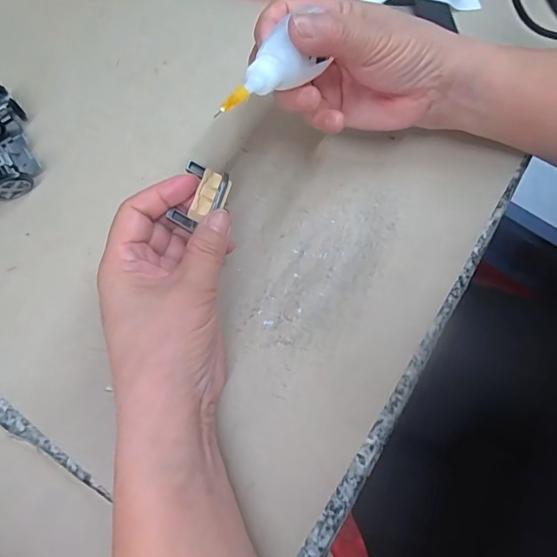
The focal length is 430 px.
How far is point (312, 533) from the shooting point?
0.248m

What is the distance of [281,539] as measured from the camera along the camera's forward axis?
0.246m

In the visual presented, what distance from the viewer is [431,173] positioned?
303 millimetres

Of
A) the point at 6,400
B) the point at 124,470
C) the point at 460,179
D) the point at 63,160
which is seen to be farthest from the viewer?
the point at 460,179

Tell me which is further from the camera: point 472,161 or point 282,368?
point 472,161

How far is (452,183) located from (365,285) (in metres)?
0.100

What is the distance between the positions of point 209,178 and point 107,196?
83mm

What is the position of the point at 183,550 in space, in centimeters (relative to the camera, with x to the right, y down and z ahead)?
(-4.0, 11.2, 19.2)

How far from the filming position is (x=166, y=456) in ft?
0.636

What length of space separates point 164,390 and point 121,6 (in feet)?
0.953

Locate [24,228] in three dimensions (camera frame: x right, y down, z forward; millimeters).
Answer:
(-164, -32, 262)

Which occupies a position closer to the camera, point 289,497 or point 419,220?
point 289,497

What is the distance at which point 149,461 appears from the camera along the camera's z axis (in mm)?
191

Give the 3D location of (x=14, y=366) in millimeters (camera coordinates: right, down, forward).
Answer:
(-154, 51, 246)

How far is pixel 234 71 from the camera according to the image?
11.72 inches

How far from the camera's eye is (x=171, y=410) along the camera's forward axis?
0.194 meters

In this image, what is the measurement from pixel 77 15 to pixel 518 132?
0.327 meters

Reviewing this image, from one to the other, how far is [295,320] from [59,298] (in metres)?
0.145

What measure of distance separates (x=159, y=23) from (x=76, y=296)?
21.7 cm

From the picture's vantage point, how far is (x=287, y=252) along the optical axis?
0.903 ft

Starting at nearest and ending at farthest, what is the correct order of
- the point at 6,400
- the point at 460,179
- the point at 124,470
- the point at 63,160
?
the point at 124,470
the point at 6,400
the point at 63,160
the point at 460,179

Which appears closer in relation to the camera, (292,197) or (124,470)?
(124,470)

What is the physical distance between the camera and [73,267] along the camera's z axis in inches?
10.26
